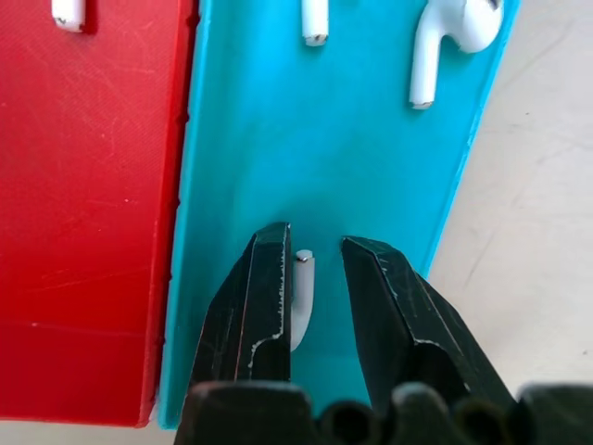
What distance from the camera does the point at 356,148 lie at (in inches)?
3.84

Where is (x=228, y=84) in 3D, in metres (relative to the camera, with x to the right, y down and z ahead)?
(-0.015, -0.034, 0.089)

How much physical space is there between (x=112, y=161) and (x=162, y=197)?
0.105 ft

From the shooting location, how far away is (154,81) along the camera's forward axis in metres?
0.089

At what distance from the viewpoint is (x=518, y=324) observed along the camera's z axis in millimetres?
127

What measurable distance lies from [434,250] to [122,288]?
92 mm

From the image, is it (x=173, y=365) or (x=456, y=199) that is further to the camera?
(x=456, y=199)

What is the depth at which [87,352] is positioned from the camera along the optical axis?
100 millimetres

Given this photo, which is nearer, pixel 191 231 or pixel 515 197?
pixel 191 231

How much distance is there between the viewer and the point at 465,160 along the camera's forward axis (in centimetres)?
10.3

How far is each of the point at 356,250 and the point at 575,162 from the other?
0.261 ft

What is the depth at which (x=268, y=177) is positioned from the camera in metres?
0.098

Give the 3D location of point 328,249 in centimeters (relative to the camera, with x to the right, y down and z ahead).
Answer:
(1.1, 0.8, 10.5)

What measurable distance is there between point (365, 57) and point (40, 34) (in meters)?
0.077

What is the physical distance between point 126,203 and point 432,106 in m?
0.085

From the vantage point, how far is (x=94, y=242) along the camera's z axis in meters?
0.099

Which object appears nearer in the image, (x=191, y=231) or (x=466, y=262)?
(x=191, y=231)

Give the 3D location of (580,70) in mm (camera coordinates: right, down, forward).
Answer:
(82, -43, 103)

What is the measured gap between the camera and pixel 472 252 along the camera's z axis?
0.379ft

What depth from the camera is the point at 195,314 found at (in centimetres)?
9.3

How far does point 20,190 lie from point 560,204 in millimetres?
157
